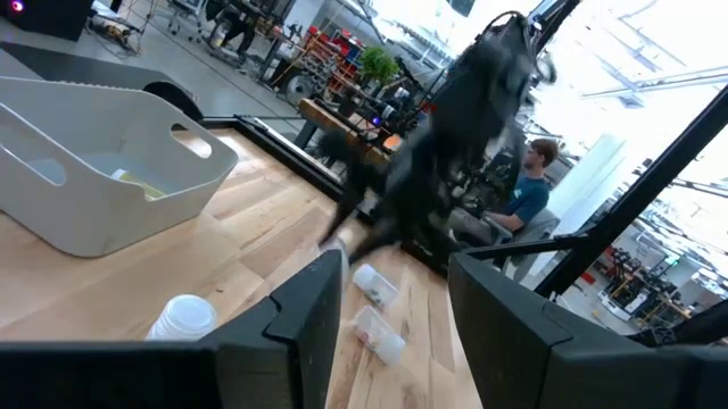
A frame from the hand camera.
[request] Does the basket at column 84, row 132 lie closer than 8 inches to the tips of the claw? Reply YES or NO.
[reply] NO
